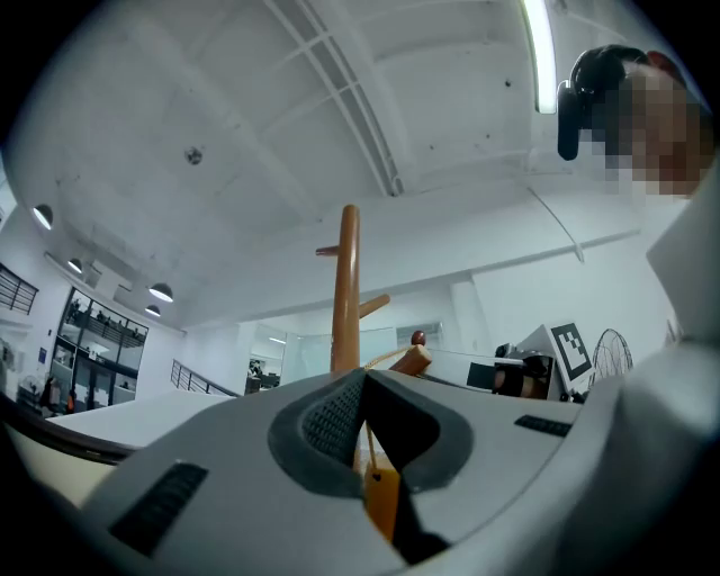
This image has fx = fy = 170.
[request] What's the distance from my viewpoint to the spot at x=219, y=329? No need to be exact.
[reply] Measured from the camera, the spot at x=219, y=329 is 3.16 m away.
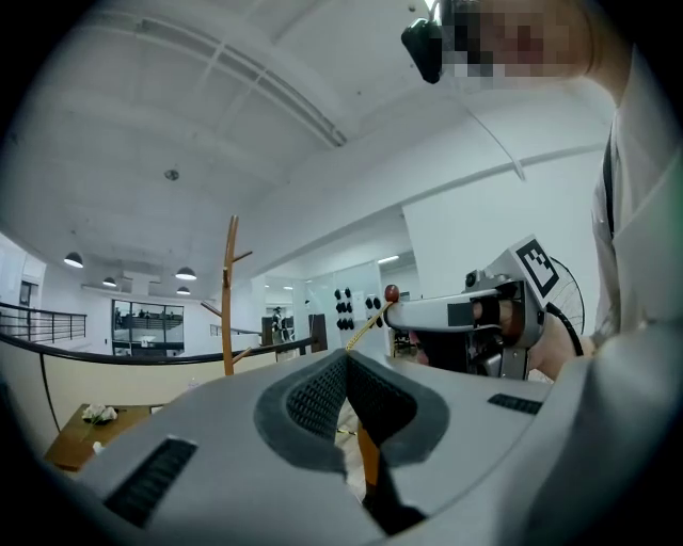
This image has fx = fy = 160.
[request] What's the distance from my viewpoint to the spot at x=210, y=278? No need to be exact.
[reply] Measured from the camera, the spot at x=210, y=278 is 5.39 m away.
